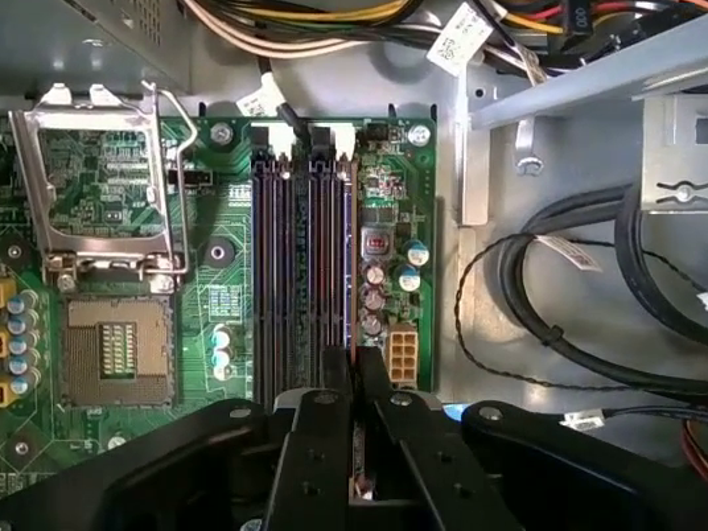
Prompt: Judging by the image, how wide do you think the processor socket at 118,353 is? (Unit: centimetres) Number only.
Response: 4.0

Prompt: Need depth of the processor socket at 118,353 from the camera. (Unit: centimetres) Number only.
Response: 19.3

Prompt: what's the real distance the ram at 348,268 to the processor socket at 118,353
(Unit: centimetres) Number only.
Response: 9.1

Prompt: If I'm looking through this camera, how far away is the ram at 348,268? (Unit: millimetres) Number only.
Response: 185

